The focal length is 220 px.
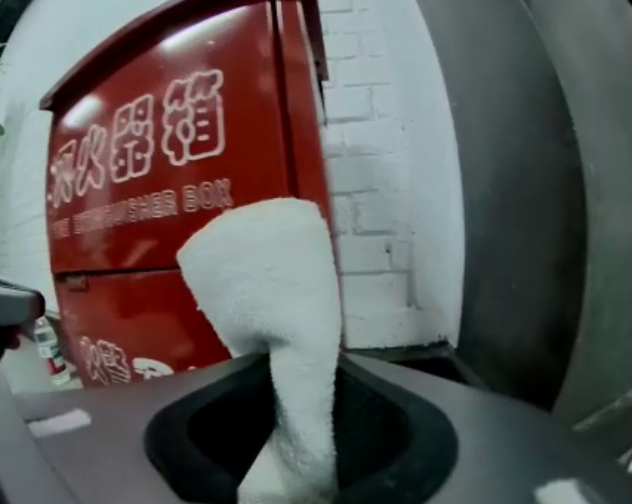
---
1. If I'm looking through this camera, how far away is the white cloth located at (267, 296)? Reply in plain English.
The camera sees the white cloth located at (267, 296) at a depth of 0.081 m.
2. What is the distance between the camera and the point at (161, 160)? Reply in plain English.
From the viewpoint of this photo, the point at (161, 160) is 0.130 m away.
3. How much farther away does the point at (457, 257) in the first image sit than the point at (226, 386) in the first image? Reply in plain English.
The camera's distance to the point at (457, 257) in the first image is greater than its distance to the point at (226, 386) in the first image by 0.264 m.
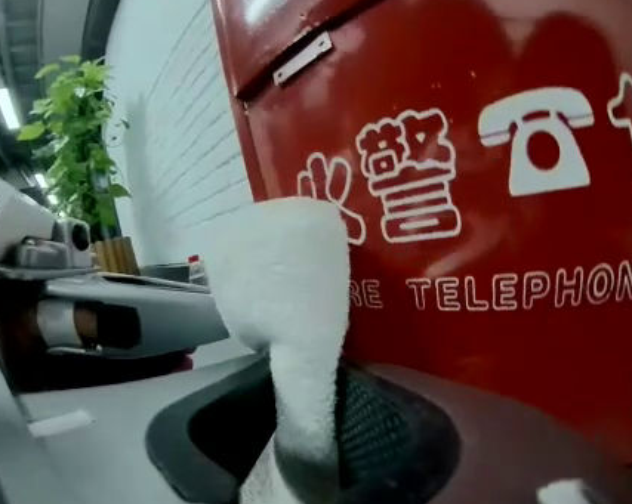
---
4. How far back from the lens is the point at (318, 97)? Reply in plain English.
In this image, the depth of the point at (318, 97) is roughly 0.113 m.
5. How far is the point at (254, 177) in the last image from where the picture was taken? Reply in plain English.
The point at (254, 177) in the last image is at a depth of 0.164 m.
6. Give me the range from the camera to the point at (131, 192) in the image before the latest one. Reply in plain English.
Along the camera's viewing axis, the point at (131, 192) in the image before the latest one is 0.136 m out.
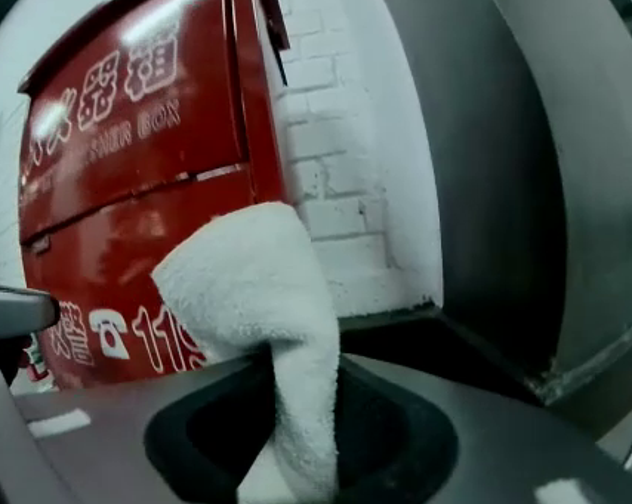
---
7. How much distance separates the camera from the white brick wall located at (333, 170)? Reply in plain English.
The white brick wall located at (333, 170) appears at a camera distance of 0.343 m.
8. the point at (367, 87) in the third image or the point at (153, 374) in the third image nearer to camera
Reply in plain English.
Between the point at (367, 87) in the third image and the point at (153, 374) in the third image, the one closer to the camera is the point at (153, 374) in the third image.
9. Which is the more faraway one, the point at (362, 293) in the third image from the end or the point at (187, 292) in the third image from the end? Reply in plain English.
Comparing the point at (362, 293) in the third image from the end with the point at (187, 292) in the third image from the end, the object at greater depth is the point at (362, 293) in the third image from the end.
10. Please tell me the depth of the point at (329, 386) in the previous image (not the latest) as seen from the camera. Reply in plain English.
The image puts the point at (329, 386) in the previous image (not the latest) at a depth of 0.084 m.
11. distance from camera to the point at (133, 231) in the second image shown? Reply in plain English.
The point at (133, 231) in the second image shown sits 1.497 m from the camera.
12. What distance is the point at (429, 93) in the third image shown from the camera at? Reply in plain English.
From where the picture was taken, the point at (429, 93) in the third image shown is about 0.252 m away.
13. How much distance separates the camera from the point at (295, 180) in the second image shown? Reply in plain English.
The point at (295, 180) in the second image shown has a depth from the camera of 0.140 m.
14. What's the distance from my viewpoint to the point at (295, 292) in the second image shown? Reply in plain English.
From where the picture was taken, the point at (295, 292) in the second image shown is about 0.081 m away.
